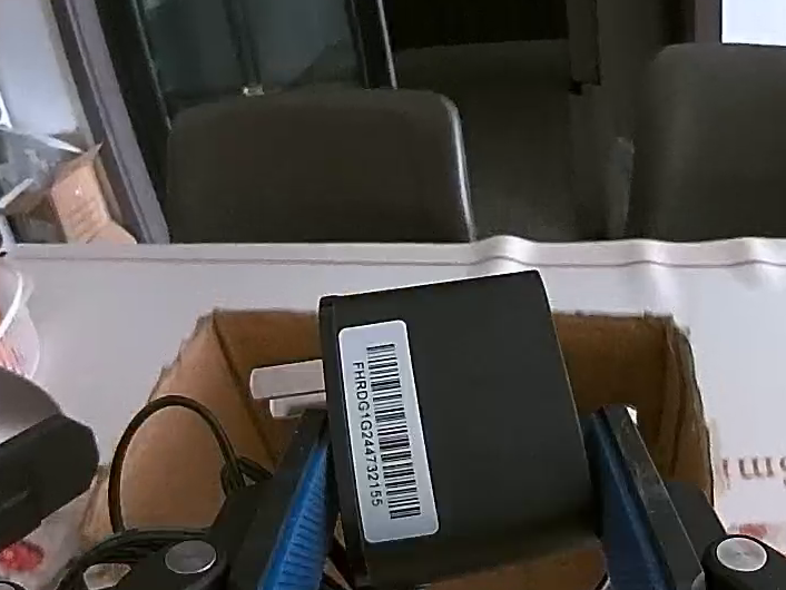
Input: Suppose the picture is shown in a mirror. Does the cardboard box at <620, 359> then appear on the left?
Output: yes
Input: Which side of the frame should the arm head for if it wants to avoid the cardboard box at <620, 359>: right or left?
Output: left
